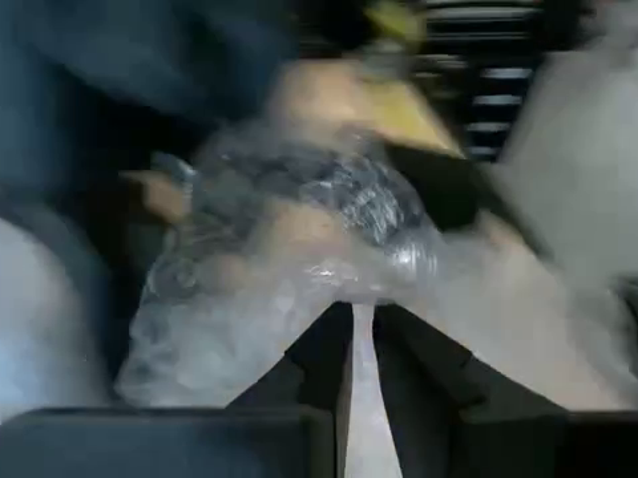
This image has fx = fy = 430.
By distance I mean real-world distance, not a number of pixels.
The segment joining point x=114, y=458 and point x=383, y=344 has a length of 0.06 metres.
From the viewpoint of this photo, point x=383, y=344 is 0.09 metres away.
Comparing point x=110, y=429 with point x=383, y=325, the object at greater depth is point x=383, y=325.
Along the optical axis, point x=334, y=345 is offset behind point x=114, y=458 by 0.04 metres.
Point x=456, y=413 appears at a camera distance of 0.06 metres.
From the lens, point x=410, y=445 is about 0.08 metres away.
